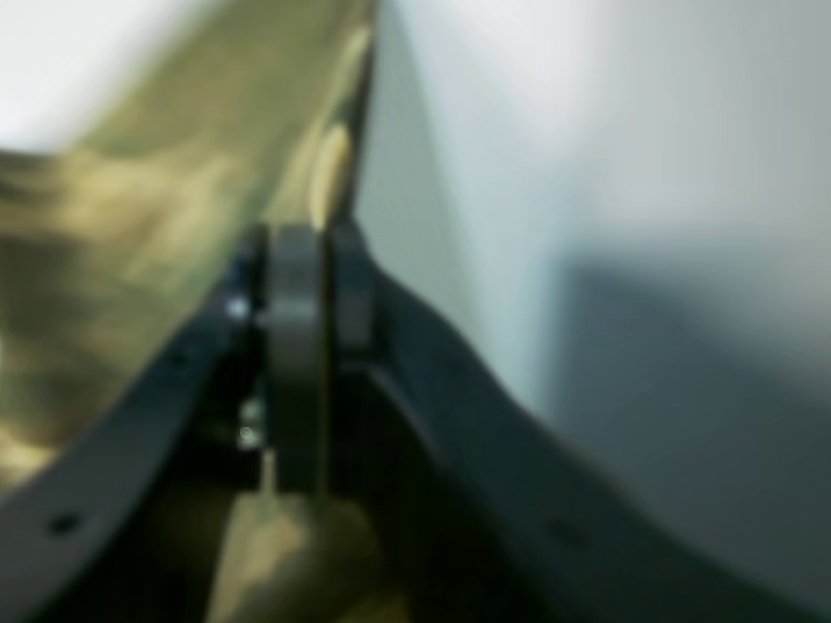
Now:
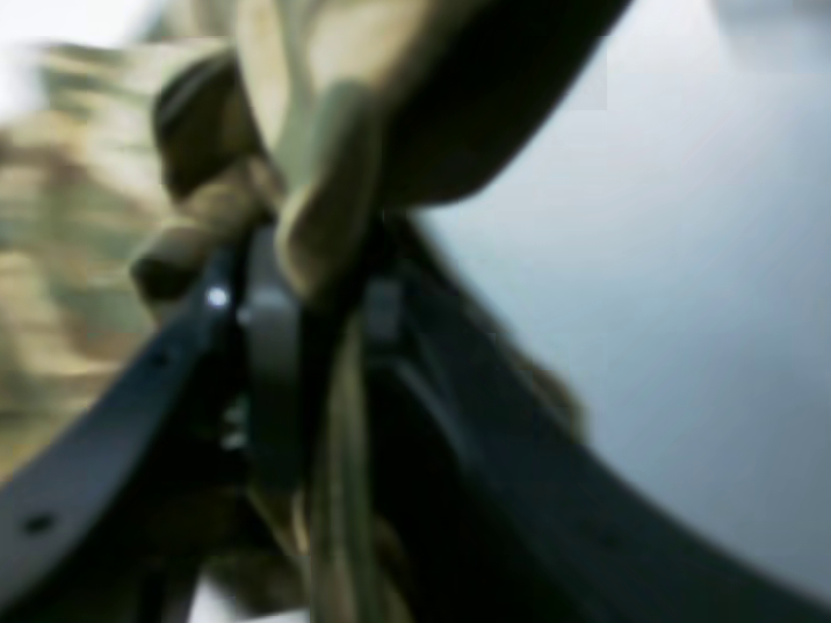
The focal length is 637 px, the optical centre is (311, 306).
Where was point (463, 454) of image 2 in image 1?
on the gripper
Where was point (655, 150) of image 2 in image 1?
out of view
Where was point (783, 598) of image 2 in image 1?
on the gripper
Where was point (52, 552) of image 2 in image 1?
on the gripper
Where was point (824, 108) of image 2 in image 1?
out of view
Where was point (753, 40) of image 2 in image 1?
out of view
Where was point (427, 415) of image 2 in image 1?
on the gripper
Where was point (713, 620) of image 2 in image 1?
on the gripper
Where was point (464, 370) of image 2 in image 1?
on the gripper
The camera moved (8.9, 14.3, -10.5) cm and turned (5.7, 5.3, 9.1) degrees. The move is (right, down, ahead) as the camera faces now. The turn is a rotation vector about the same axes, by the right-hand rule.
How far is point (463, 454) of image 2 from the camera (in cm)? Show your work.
In image 1: it moves with the camera, so can't triangulate
Depth by eye ≈ 6.6 cm
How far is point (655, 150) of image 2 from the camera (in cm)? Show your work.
In image 1: out of view, so can't triangulate
Depth by eye ≈ 18.4 cm
